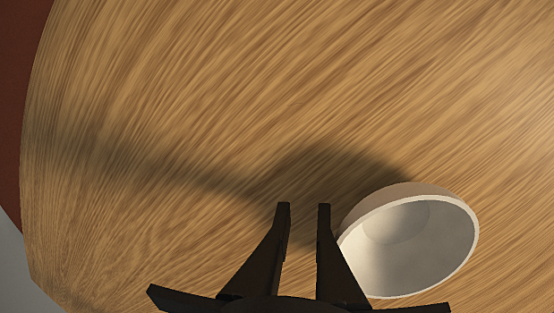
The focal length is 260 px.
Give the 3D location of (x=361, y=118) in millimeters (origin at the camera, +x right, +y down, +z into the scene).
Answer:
(45, -21, 137)

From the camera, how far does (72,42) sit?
0.143 m

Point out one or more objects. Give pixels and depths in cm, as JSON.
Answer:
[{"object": "bowl", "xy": [407, 239], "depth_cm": 16.6}]

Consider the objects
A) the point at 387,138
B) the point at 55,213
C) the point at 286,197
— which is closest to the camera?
the point at 387,138

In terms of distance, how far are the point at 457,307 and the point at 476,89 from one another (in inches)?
9.77

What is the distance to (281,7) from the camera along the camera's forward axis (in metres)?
0.117

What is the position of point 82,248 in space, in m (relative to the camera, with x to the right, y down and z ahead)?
(-0.258, 0.120, 0.268)

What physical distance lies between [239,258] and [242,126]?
117mm

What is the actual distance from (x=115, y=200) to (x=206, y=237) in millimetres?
91

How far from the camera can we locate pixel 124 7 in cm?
12.7

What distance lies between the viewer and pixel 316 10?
11.5 cm

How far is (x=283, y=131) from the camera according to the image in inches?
5.82

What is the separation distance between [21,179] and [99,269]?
166mm

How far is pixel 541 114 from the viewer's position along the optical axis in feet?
0.359

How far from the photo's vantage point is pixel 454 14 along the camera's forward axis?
0.328ft

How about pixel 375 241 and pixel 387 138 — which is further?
pixel 375 241

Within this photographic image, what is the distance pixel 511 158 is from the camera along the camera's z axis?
5.05 inches

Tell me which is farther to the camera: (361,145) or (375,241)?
(375,241)
